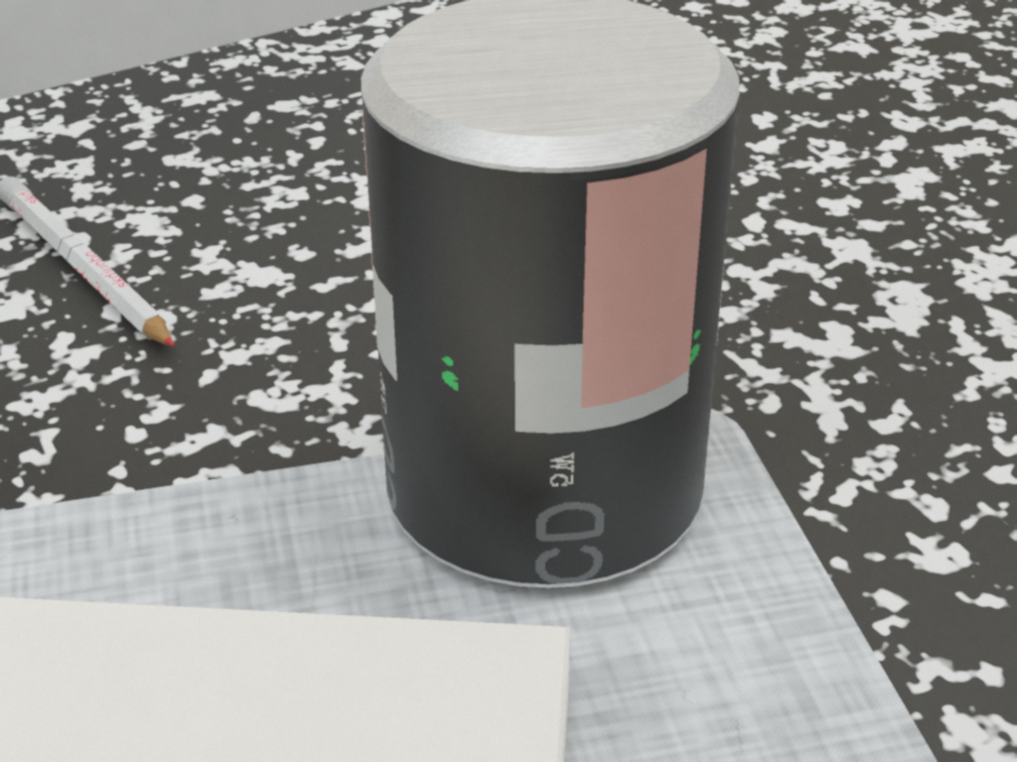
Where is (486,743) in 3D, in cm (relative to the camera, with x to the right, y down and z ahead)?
(-0.4, 6.5, 28.5)

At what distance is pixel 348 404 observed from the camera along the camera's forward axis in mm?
405

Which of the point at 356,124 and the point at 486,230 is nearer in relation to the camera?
the point at 486,230

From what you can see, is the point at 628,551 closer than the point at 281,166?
Yes

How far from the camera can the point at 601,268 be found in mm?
294

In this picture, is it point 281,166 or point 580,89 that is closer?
point 580,89

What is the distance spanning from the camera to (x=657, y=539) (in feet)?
1.130

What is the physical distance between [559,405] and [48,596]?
0.402 ft

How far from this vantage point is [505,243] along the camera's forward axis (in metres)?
0.291

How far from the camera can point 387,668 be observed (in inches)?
11.80

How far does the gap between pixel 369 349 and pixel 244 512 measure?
7.3 cm

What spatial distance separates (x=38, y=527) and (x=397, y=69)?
14.0 cm

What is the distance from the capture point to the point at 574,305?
0.978 feet

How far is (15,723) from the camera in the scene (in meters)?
0.289

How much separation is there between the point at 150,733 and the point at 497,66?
0.141 m

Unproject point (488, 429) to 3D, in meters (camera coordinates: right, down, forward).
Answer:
(-0.004, 0.010, 0.318)

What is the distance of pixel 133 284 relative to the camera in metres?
0.451

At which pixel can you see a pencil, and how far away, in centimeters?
[85, 261], 44.7 centimeters
